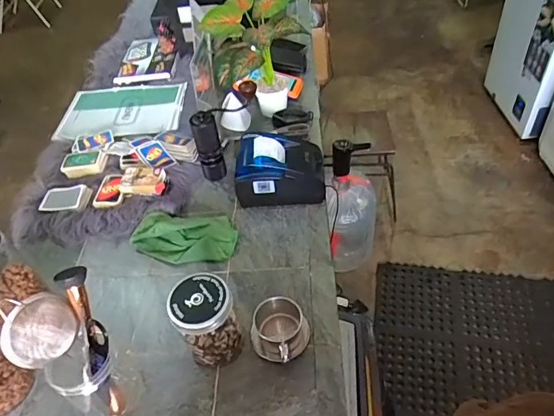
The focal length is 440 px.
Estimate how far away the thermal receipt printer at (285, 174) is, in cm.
88.0
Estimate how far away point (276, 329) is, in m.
0.646
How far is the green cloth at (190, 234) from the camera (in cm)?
82.9
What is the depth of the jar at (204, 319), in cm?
64.8
